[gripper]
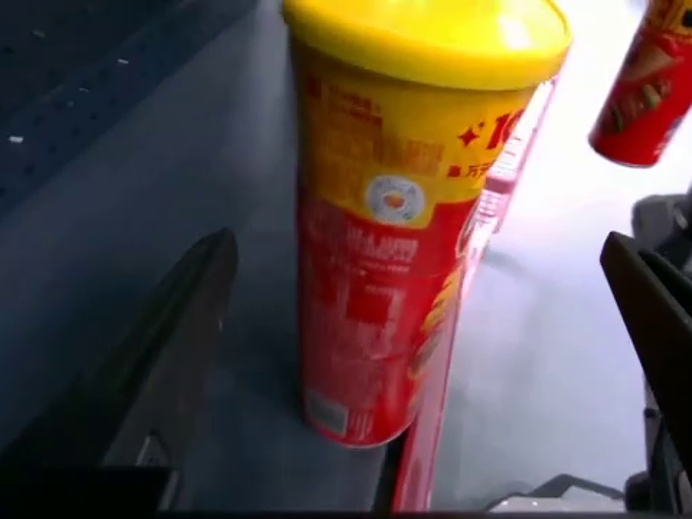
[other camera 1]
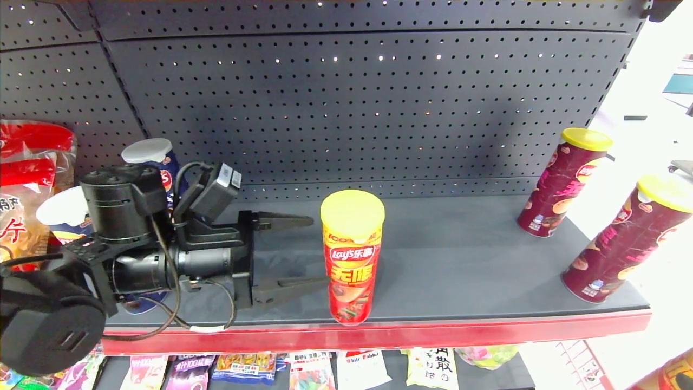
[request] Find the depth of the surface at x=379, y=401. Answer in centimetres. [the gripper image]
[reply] 21.3
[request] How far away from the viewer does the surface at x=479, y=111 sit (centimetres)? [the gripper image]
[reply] 10.8
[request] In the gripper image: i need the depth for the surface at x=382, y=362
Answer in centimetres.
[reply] 18.8
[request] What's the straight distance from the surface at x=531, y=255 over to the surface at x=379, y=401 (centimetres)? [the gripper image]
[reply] 148.2
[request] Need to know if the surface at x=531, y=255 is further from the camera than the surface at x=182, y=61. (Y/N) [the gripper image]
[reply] Y
